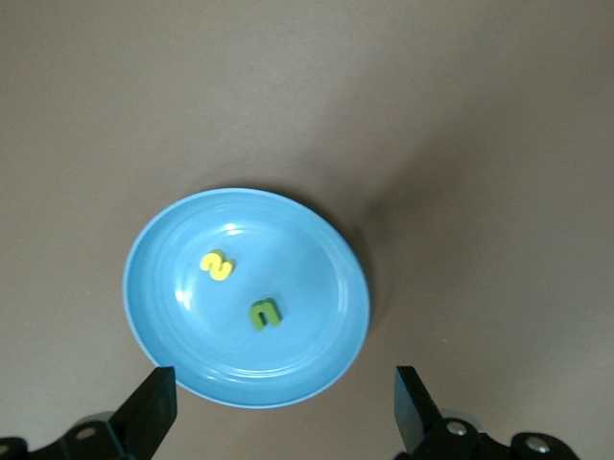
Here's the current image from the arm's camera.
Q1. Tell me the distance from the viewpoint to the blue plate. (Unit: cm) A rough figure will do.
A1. 31 cm.

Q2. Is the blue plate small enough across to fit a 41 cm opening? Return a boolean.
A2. True

